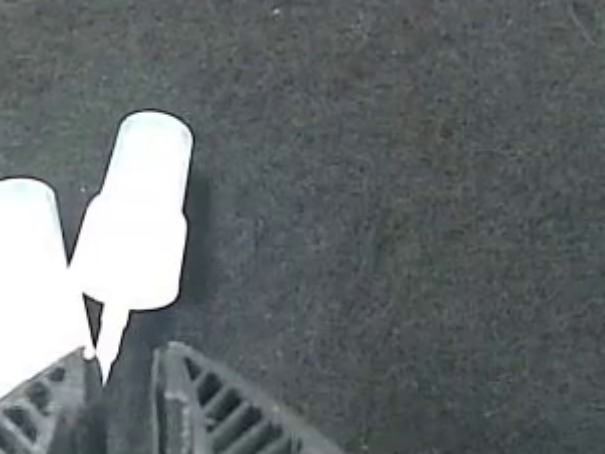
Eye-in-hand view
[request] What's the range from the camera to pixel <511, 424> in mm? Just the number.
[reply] 198
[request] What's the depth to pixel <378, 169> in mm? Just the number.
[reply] 226
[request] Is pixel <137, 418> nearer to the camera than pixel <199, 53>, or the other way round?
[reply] pixel <137, 418>
